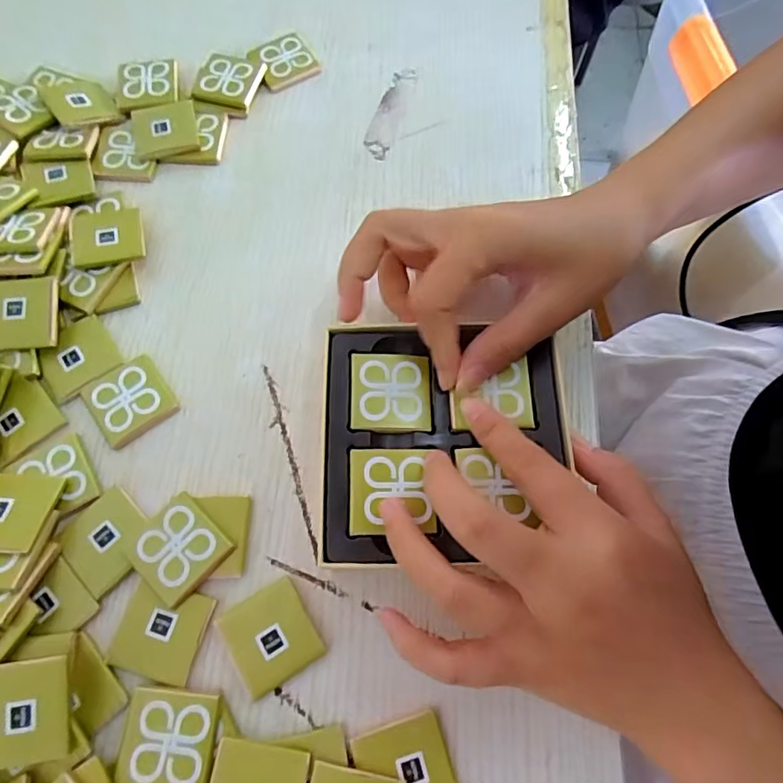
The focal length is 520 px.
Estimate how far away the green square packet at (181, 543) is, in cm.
23.1
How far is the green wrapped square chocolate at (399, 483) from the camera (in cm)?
21.6
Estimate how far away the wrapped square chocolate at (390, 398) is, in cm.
22.9
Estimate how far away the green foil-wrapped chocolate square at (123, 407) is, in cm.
25.7
